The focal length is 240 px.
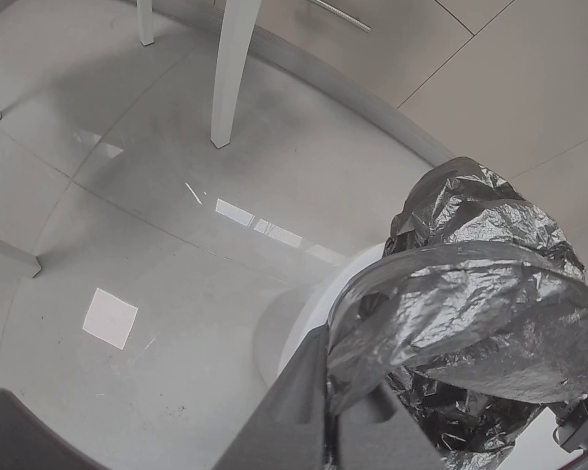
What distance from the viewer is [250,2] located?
0.167 meters

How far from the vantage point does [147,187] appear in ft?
1.146

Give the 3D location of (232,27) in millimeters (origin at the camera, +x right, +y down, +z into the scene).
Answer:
(-72, -212, 193)

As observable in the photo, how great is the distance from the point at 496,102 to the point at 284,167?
1.485 ft

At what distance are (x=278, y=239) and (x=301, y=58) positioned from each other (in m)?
0.423

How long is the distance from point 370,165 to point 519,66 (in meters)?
0.377

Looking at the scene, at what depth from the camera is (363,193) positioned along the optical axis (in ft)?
1.618

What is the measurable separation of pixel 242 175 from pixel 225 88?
0.525ft

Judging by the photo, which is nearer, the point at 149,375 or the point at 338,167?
the point at 149,375

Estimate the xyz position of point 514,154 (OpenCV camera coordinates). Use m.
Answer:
(0.525, -0.182, 0.403)

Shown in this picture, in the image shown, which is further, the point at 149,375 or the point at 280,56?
the point at 280,56

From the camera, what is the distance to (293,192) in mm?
436

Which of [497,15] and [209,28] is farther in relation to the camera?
[209,28]

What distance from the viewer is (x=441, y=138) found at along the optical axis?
0.464 m

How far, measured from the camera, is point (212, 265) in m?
0.358

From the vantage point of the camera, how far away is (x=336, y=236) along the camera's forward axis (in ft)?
1.454

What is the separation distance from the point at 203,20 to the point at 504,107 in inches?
28.36

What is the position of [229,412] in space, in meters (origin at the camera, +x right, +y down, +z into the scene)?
(-0.100, 0.261, 0.309)

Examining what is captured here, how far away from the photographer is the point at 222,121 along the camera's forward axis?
13.42 inches

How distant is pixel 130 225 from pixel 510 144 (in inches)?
30.24

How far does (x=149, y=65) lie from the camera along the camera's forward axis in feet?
1.286
